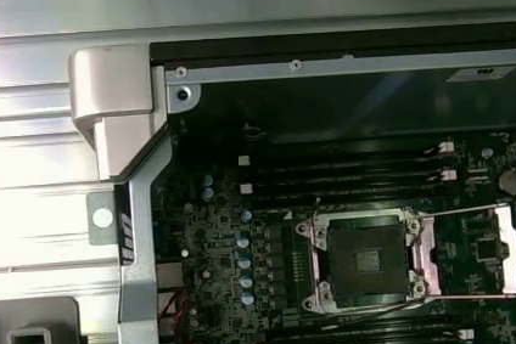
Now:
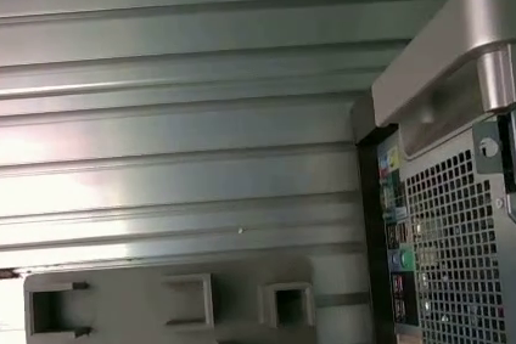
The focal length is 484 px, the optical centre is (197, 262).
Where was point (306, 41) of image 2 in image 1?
hidden
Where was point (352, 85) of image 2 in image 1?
hidden
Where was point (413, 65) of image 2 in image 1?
hidden
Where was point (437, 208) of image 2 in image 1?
hidden
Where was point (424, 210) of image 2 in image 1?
hidden
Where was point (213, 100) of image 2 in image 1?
out of view
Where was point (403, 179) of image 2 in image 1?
hidden
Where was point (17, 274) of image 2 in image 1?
out of view
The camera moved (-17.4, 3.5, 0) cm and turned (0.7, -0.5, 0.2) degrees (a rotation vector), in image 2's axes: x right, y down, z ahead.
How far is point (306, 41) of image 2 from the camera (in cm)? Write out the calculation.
Same point in image 1: hidden, so can't triangulate
Estimated depth ≈ 37.7 cm
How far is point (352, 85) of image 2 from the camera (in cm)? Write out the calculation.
Same point in image 1: hidden, so can't triangulate
Estimated depth ≈ 37.6 cm
